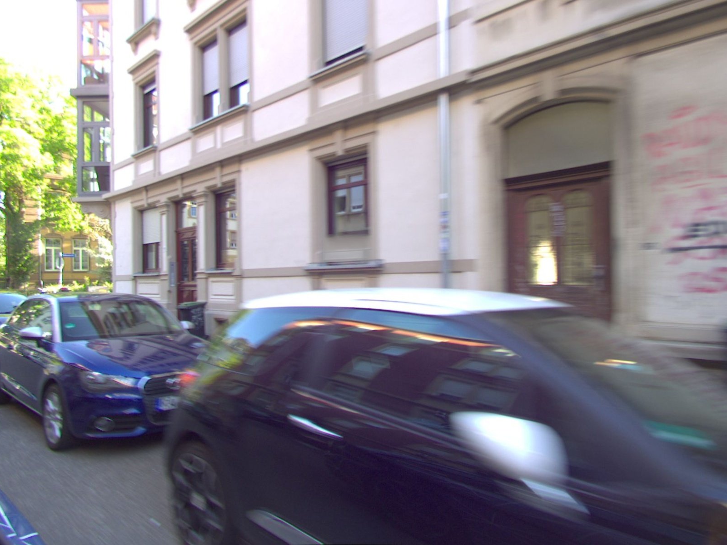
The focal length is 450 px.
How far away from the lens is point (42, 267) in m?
40.4

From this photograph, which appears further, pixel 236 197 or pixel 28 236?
pixel 28 236

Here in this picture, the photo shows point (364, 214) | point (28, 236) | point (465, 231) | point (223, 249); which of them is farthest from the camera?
point (28, 236)

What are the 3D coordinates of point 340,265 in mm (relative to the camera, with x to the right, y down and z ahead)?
(-400, -109, 7886)

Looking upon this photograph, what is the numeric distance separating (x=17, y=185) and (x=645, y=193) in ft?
119

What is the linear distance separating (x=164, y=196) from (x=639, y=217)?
34.5 ft

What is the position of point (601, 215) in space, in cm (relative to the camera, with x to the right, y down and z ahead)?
(271, -64, 523)

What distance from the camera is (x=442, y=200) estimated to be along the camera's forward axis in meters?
6.37

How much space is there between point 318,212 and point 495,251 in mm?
3337

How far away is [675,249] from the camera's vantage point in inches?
184

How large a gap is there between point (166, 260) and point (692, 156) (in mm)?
10786

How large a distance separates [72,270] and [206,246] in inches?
1567

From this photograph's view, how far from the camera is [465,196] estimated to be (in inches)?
241

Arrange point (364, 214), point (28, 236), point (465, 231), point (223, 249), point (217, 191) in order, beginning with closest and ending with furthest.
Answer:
point (465, 231)
point (364, 214)
point (217, 191)
point (223, 249)
point (28, 236)

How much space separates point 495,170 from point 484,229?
0.73 m

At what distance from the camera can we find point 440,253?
20.9 ft

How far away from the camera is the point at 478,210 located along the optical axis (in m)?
5.98

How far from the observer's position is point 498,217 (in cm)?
582

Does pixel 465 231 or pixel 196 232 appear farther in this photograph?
pixel 196 232

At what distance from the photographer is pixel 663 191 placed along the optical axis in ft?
15.6

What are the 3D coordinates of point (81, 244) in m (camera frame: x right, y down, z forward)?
(-27.02, -2.63, 42.70)

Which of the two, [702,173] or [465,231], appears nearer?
[702,173]

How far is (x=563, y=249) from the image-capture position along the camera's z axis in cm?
549
